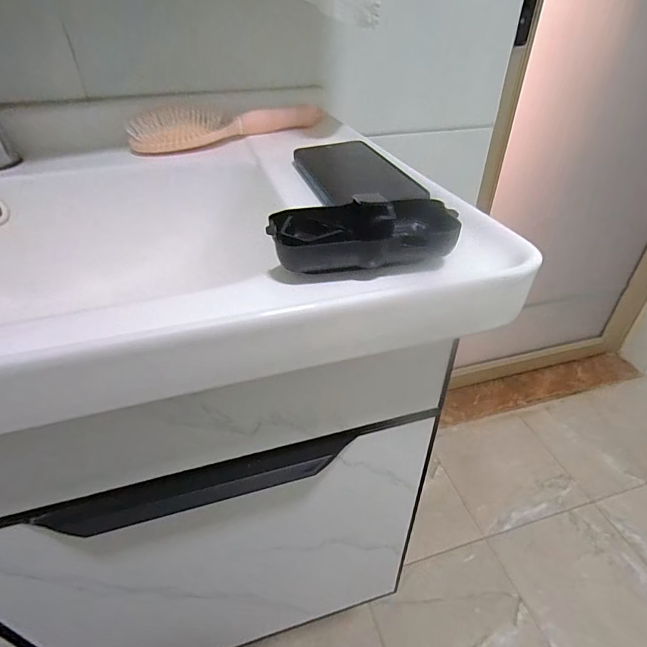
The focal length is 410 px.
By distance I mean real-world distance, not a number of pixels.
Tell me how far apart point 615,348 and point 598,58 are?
0.810 m

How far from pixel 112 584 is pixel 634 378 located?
1.420 metres

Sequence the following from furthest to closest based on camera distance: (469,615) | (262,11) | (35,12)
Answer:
(469,615)
(262,11)
(35,12)

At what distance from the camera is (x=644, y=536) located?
87.6 centimetres

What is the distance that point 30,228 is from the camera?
18.19 inches

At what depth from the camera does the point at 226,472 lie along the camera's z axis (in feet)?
0.943

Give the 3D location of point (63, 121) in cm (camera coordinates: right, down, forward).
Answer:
(-30.6, -23.8, 47.7)

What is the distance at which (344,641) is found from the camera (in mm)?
724

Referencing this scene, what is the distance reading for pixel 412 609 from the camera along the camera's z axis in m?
0.783

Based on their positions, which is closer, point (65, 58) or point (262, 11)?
point (65, 58)

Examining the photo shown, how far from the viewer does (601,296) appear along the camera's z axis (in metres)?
1.152

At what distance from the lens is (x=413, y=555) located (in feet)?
2.798

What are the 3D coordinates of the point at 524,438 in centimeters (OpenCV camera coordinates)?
(52.7, 30.1, 106.2)

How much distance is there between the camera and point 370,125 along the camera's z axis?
0.590 metres

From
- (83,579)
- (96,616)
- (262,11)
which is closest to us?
(83,579)

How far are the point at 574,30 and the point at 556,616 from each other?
1229 millimetres

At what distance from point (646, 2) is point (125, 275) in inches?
44.76

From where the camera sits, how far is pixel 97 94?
50.4 centimetres

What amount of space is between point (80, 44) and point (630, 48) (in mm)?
1075

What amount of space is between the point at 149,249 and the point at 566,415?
1145mm

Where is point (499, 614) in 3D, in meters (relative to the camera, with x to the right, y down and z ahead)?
(0.337, 0.556, 0.774)

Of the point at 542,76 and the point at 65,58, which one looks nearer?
the point at 65,58

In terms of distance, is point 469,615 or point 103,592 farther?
point 469,615
